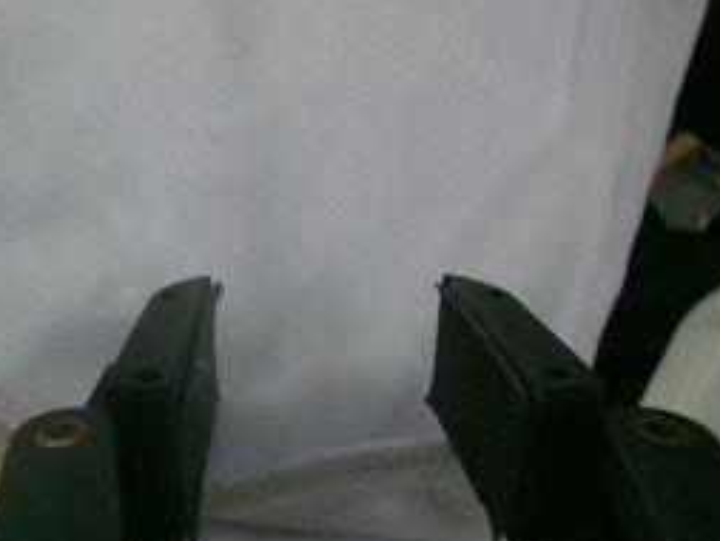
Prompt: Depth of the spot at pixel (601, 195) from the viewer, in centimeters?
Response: 19.6 centimeters

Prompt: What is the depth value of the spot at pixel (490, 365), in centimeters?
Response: 8.2 centimeters

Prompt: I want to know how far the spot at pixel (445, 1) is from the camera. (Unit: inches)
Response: 8.6 inches

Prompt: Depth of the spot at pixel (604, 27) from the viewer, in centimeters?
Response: 24.0 centimeters

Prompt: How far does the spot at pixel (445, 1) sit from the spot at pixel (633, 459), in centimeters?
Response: 18.8 centimeters

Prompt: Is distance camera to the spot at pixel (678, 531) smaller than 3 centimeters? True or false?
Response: False

